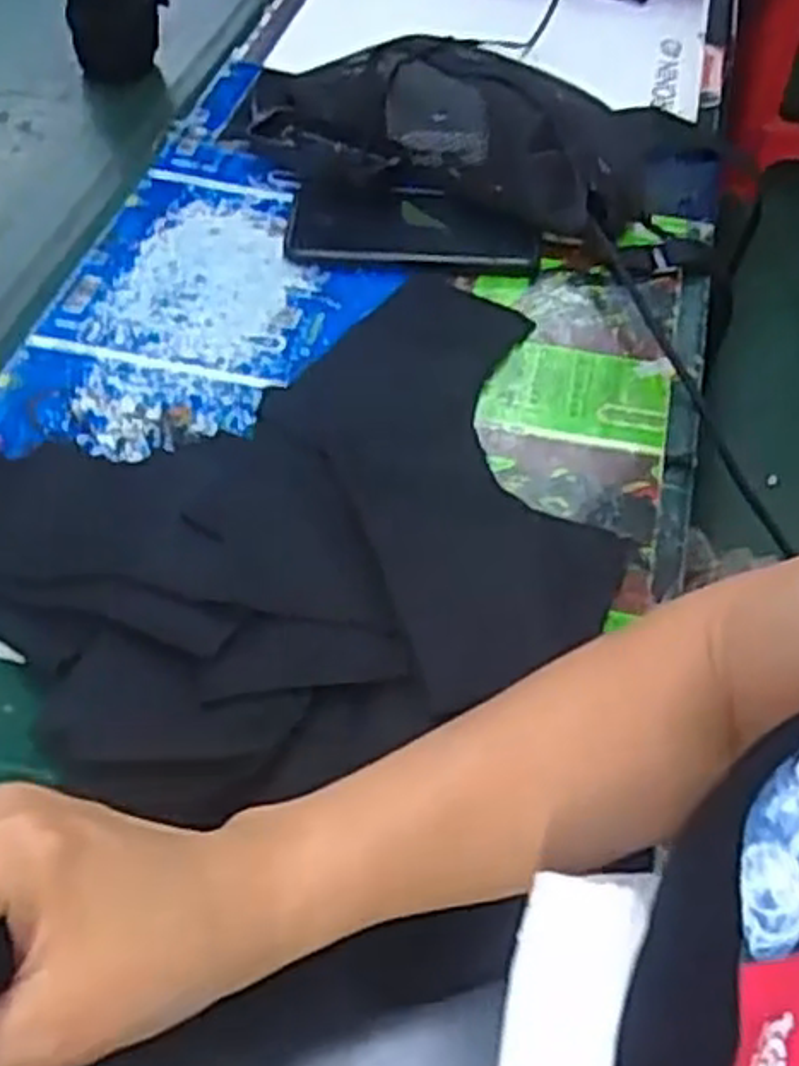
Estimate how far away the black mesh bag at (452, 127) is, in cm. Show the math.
Opposite edges: (256, 83), (718, 191)
True size ≈ 33.4 cm
Size in the image = √((718 - 256)² + (191 - 83)²) = 474 px
Focal length ≈ 1080 px
Depth = focal length · true size / size in the image = 1080 · 33.4 / 474 = 76.1 cm
